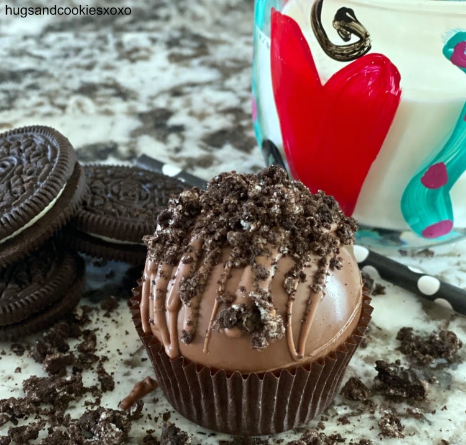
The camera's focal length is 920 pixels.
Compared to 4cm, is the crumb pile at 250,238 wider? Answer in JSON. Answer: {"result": true}
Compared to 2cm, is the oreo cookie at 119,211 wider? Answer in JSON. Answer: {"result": true}
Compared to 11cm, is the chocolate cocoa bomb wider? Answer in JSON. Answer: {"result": false}
